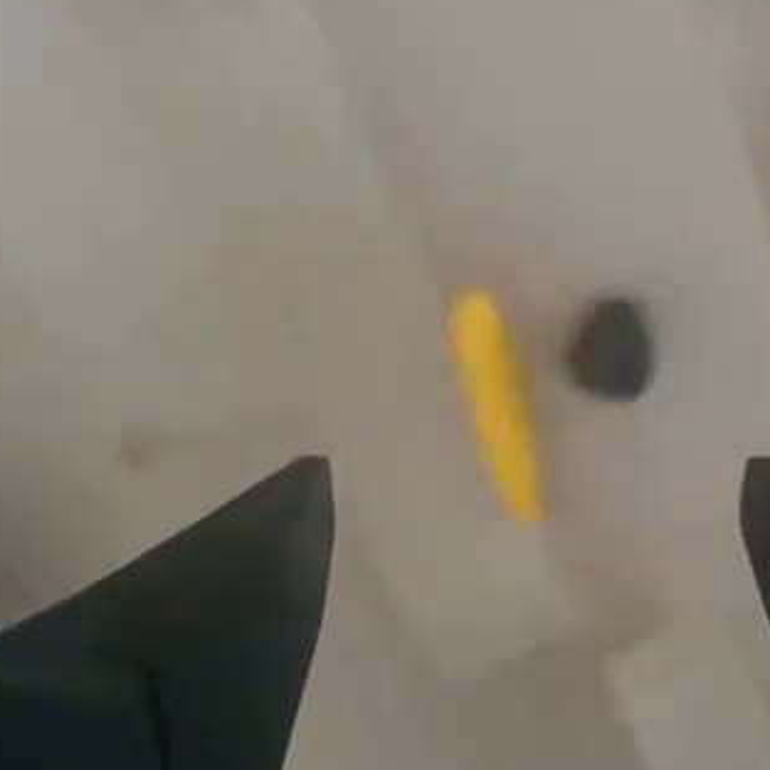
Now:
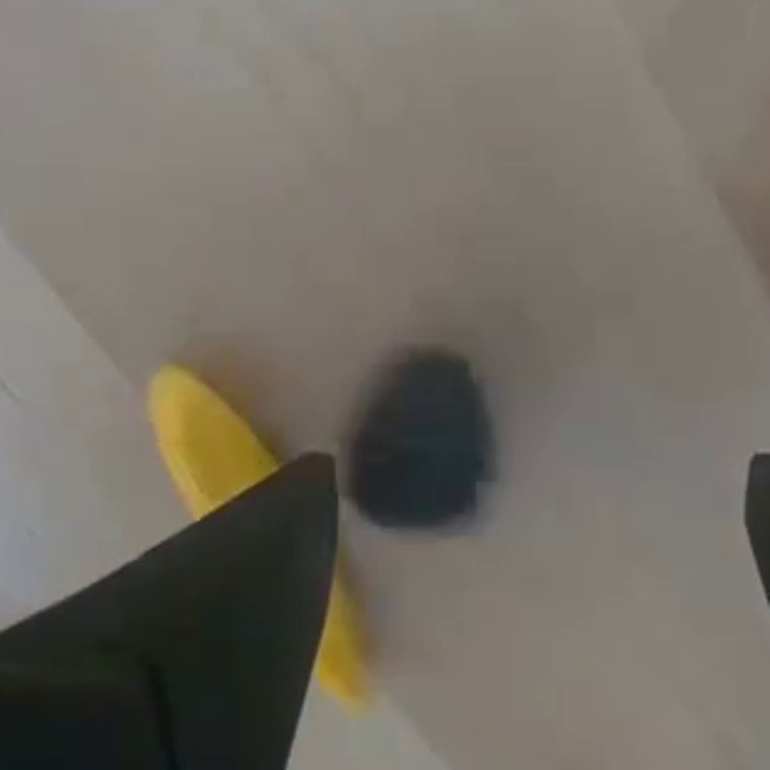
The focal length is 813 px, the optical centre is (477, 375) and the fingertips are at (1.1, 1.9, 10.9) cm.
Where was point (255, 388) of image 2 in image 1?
[518, 306]
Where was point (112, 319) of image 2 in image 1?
[443, 258]
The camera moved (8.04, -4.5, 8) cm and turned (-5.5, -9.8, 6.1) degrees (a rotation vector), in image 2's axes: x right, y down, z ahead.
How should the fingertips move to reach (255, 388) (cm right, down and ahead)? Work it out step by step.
Match in image 1: (518, 306)
Lens distortion: small
Without the rotation = (518, 306) rotated by (5.5, 9.8, -6.1) degrees = (649, 212)
Parallax in x = 649 - 255 = 394 px
Pixels from centre = 649 - 477 = 172 px
Depth = (focal length * move right - pixels from centre * move ahead) / parallax = (813 * 8.04 - 172 * 8) / 394 = (6536.52 - 1376) / 394 = 5160.52 / 394 = 13.1 cm
Right of the camera = (x - centre x) * depth / focal length = (255 - 477) * 13.1 / 813 = -3.6 cm
Down from the camera = (y - centre y) * depth / focal length = (388 - 375) * 13.1 / 813 = 0.2 cm
From the fingertips = (right, down, depth) - fingertips = (-3.6, 0.2, 13.1) - (1.1, 1.9, 10.9) = (-4.7, -1.7, 2.2) cm
Would the fingertips close on that exact spot? no
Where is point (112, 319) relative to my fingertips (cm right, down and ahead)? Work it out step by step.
Match in image 1: (443, 258)
Lens distortion: small
Without the rotation = (443, 258) rotated by (5.5, 9.8, -6.1) degrees = (566, 173)
Parallax in x = 566 - 112 = 454 px
Pixels from centre = 566 - 477 = 89 px
Depth = (focal length * move right - pixels from centre * move ahead) / parallax = (813 * 8.04 - 89 * 8) / 454 = (6536.52 - 712) / 454 = 5824.52 / 454 = 12.8 cm
Right of the camera = (x - centre x) * depth / focal length = (112 - 477) * 12.8 / 813 = -5.7 cm
Down from the camera = (y - centre y) * depth / focal length = (319 - 375) * 12.8 / 813 = -0.9 cm
From the fingertips = (right, down, depth) - fingertips = (-5.7, -0.9, 12.8) - (1.1, 1.9, 10.9) = (-6.8, -2.8, 1.9) cm
Would the fingertips close on that exact spot? no
